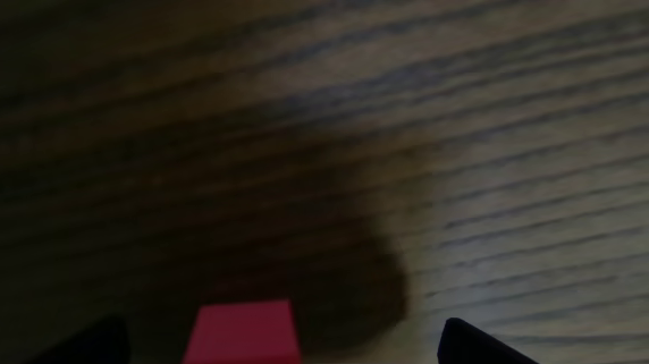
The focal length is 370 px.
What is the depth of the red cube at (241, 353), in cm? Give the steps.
Physical size ~ 2.5 cm
Edges: (185, 353), (300, 353)
Size in pixels = 300 - 185 = 115 px
Distance from the camera = focal length * physical size / size in pixels = 370 * 2.5 / 115 = 8.0 cm
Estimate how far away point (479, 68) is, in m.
0.094
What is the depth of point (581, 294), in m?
0.111
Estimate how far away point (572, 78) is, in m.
0.096
